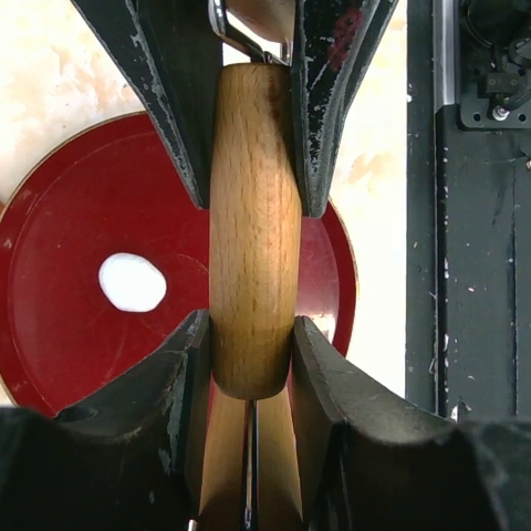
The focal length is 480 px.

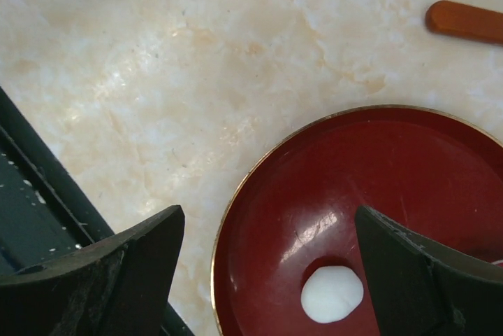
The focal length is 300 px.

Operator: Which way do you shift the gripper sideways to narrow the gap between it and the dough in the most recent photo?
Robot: right
